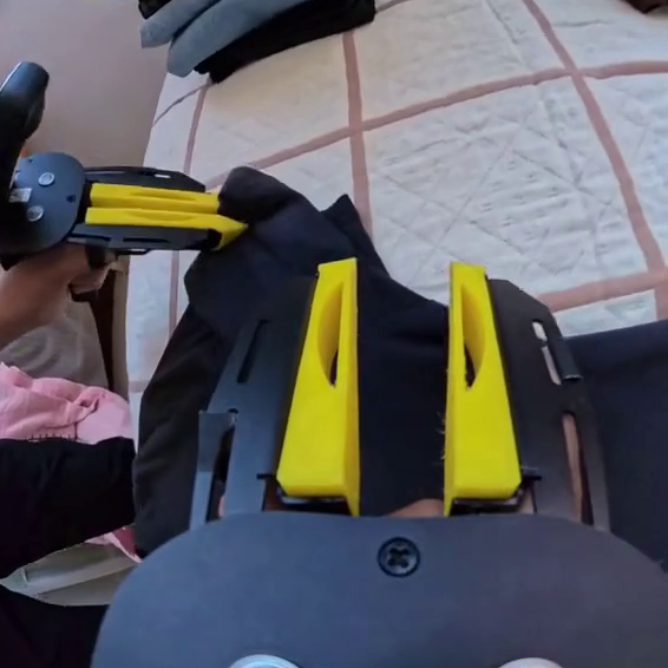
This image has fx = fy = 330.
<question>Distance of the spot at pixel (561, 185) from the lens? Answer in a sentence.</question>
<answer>That's 160 millimetres.</answer>
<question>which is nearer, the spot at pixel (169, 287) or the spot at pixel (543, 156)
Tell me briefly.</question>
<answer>Looks like the spot at pixel (543, 156).</answer>
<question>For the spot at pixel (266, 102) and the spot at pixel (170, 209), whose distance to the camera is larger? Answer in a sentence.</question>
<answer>The spot at pixel (266, 102) is further.</answer>
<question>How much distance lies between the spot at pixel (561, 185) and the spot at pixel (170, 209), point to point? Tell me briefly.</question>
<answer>Just about 259 millimetres.</answer>
